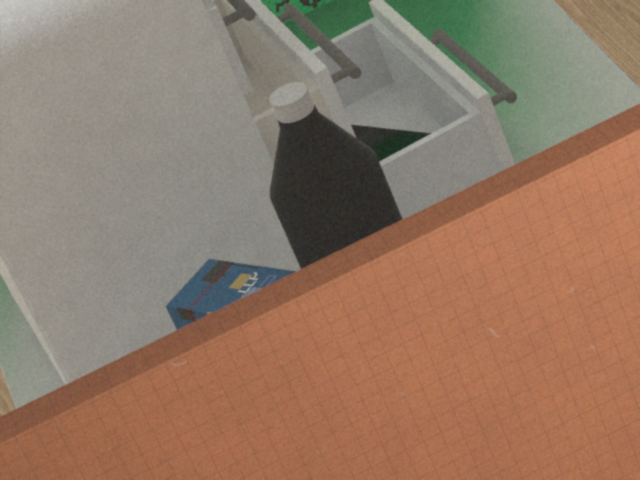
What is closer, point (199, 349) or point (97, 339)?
point (199, 349)

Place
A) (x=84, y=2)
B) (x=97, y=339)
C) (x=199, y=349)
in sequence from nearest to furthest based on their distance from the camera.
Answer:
(x=199, y=349)
(x=84, y=2)
(x=97, y=339)

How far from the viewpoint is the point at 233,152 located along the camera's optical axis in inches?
82.91

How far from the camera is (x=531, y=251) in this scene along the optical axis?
1.173m

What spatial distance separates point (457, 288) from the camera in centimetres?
117.0

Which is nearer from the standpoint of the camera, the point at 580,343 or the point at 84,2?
the point at 580,343

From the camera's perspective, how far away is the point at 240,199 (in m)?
2.128

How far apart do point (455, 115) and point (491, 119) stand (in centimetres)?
6.3

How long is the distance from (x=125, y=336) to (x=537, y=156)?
101.6 cm

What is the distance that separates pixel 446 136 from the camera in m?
2.194

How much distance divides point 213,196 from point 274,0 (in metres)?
0.542

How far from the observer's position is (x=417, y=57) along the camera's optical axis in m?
2.312

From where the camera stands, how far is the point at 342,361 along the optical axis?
1170mm

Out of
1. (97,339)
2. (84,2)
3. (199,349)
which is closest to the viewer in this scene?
(199,349)

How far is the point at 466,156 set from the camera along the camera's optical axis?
221.1 centimetres

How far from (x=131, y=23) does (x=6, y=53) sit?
0.344 feet

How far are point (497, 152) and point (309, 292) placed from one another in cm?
108.8

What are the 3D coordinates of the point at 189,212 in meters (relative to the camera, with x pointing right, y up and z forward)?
(-0.110, 0.023, 2.115)

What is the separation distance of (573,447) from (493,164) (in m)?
1.006

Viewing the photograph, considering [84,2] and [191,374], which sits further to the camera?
[84,2]

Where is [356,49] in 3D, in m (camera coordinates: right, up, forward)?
(0.035, 0.183, 2.401)

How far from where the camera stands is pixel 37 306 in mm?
2100

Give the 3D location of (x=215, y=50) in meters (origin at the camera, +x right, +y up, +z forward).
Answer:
(-0.086, 0.156, 2.059)
